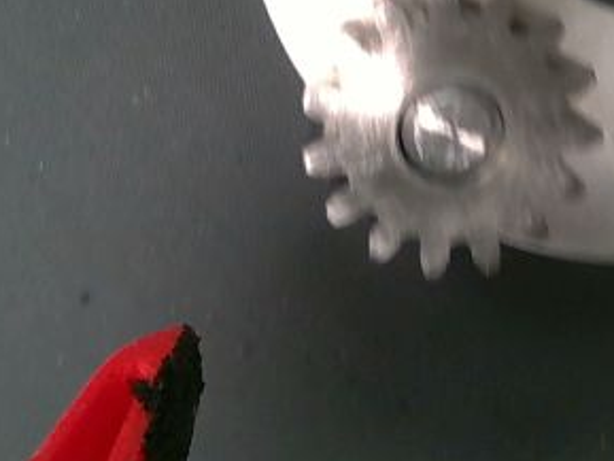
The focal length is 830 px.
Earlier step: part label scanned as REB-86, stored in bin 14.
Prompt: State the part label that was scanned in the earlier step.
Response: REB-86

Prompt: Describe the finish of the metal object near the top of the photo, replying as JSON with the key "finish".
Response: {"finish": "shiny metal with bright reflections"}

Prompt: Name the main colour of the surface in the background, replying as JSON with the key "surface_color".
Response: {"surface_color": "dark grey"}

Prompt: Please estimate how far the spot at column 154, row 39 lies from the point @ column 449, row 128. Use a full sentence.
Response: Taking depth into account, the spot at column 154, row 39 and the point @ column 449, row 128 are 57 mm apart.

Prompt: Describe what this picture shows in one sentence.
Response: A silver toothed gear with a round pin at its centre sits on a pale metallic part over a dark grey surface, with a red and black fingertip at the lower left.

